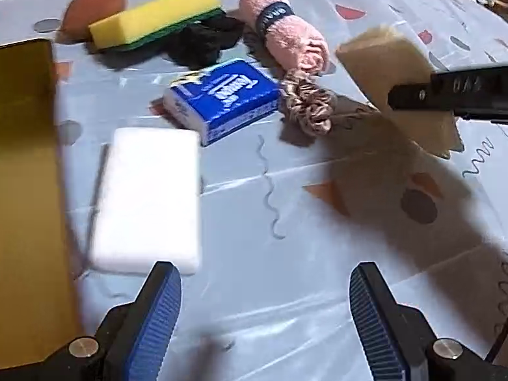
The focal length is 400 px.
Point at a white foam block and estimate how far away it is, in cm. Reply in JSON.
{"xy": [148, 215], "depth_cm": 20.8}
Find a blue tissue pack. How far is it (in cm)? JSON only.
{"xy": [216, 101], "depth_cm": 27.7}
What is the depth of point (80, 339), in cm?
7.7
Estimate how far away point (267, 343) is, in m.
0.192
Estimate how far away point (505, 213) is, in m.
0.285
